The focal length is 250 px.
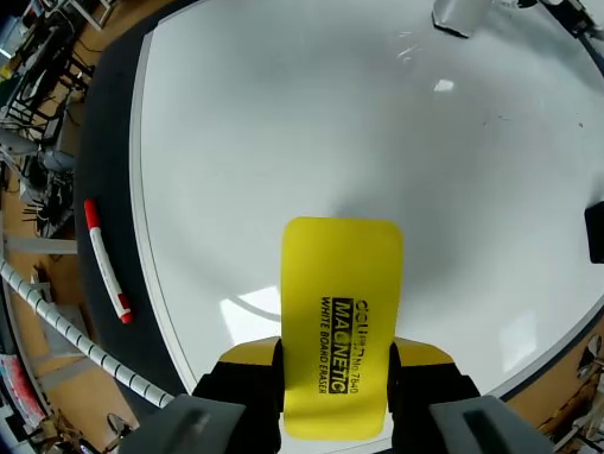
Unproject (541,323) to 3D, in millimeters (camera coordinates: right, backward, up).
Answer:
(239, -150, -99)

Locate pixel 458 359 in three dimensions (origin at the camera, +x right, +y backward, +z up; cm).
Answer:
(13.0, -16.0, -11.4)

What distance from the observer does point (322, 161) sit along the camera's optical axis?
18.7 cm

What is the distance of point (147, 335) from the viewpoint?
197mm

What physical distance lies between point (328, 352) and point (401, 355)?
29 millimetres

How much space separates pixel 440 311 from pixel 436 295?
15mm

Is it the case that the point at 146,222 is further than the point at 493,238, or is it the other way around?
the point at 146,222

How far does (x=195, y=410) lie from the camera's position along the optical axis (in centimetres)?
5.1

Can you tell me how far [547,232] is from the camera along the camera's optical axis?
158mm

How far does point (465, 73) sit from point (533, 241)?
7.30 inches

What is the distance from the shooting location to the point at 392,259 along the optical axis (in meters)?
0.094

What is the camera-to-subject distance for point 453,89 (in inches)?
7.14

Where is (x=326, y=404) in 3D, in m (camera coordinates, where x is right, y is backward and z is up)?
(0.008, -0.089, -0.077)

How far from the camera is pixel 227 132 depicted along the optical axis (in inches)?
7.83

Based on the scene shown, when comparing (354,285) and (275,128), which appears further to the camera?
(275,128)

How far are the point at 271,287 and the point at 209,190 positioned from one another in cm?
9.2

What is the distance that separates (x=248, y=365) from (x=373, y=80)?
0.746ft

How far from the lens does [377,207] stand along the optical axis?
18.0cm

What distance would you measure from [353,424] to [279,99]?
23.3 centimetres

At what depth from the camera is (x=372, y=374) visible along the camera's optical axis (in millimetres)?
88

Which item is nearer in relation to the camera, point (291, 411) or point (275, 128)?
point (291, 411)
